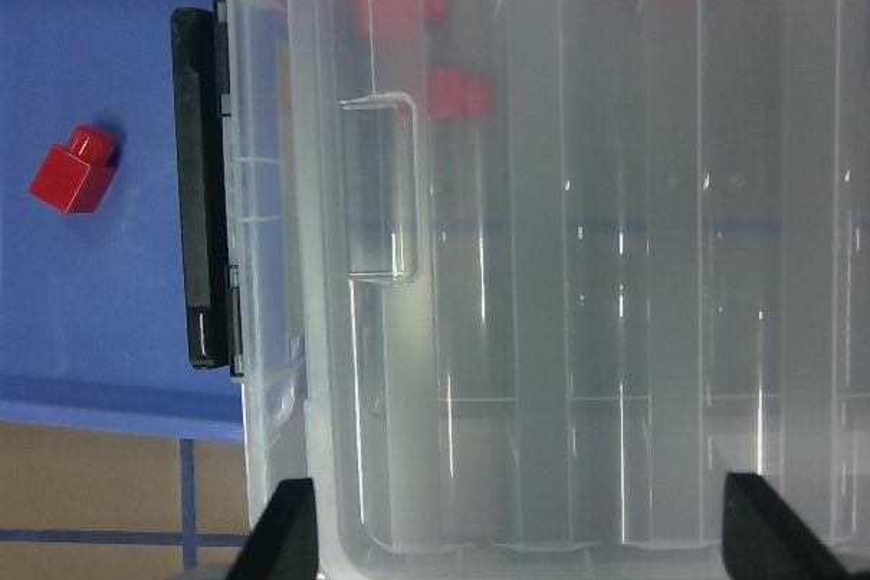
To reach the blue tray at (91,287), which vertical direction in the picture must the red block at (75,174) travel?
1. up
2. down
2
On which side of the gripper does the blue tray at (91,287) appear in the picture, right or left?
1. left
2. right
1
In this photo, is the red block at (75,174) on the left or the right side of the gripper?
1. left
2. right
1
